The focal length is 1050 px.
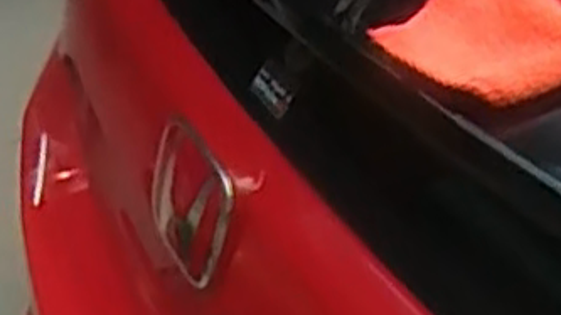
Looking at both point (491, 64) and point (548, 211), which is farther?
point (548, 211)

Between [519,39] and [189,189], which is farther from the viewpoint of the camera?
[189,189]

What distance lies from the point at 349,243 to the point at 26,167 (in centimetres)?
61.7

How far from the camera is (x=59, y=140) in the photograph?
42.50 inches

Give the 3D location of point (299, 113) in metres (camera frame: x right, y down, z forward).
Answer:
(0.011, -0.026, 0.636)

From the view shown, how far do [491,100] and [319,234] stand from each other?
0.714ft

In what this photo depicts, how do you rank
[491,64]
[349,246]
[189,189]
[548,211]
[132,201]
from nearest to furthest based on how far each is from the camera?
[491,64] < [548,211] < [349,246] < [189,189] < [132,201]

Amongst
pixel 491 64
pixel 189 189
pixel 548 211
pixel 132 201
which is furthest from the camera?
pixel 132 201

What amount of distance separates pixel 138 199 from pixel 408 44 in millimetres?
690

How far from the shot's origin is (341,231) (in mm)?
585

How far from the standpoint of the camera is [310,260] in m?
0.64

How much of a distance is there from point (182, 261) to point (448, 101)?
0.963 feet

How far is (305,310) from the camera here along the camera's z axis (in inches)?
27.43

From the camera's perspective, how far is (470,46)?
1.419 ft

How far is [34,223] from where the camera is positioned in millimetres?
1179

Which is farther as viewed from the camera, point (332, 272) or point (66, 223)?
point (66, 223)

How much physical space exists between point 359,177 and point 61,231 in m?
0.62

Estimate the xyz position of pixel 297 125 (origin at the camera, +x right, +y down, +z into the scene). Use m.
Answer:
(0.011, -0.020, 0.652)

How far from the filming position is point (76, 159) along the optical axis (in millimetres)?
1086

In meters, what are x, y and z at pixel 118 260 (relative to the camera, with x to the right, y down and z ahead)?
(-0.163, 0.104, 1.113)

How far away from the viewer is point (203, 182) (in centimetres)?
64.7

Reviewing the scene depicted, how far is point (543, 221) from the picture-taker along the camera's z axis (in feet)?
1.57

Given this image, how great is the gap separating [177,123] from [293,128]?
0.07 m
